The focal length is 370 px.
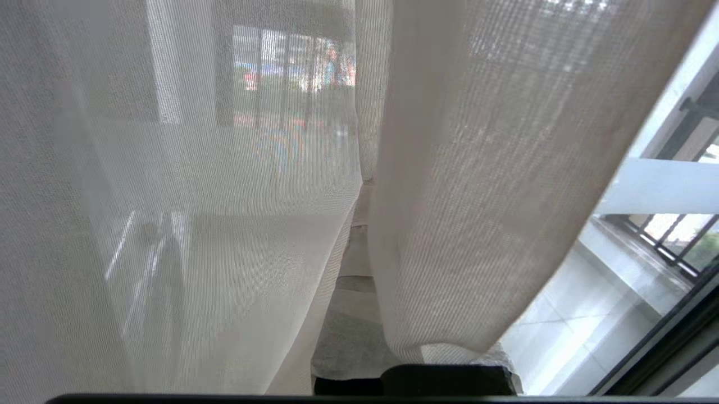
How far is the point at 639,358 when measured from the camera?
672 millimetres

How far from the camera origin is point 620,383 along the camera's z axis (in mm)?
707

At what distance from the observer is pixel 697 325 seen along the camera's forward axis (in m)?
0.600
